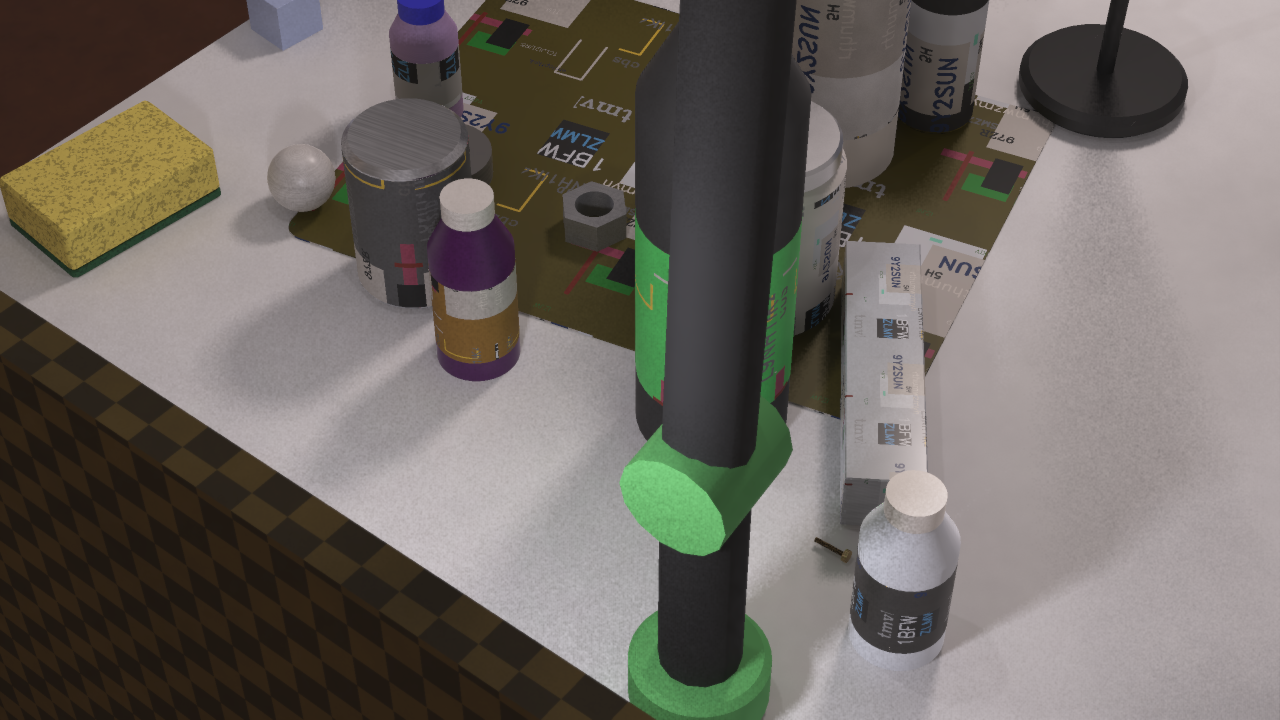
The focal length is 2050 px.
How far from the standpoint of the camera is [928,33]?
4.293 ft

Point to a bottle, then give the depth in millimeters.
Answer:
(426, 54), 1325 millimeters

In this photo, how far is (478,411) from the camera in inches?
46.92

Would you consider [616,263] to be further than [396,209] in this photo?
Yes

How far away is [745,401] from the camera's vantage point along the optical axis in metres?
0.873

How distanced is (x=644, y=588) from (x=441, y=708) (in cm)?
49.4

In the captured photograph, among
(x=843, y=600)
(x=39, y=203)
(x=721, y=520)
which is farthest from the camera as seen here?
(x=39, y=203)

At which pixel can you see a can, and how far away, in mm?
(400, 192), 1178 mm

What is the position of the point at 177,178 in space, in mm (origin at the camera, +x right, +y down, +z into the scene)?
(-290, -114, 1288)

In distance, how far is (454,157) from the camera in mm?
1183

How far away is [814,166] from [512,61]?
348mm

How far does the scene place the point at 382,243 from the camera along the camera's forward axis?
3.970 ft

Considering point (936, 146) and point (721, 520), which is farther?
point (936, 146)

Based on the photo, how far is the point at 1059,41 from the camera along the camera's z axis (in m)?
1.410

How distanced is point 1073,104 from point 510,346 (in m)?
0.428

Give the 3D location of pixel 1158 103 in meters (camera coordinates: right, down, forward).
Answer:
(0.344, -0.170, 1.362)

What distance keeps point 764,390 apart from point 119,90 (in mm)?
1721

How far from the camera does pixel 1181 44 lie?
1.440 meters

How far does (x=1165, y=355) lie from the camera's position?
122.4 cm
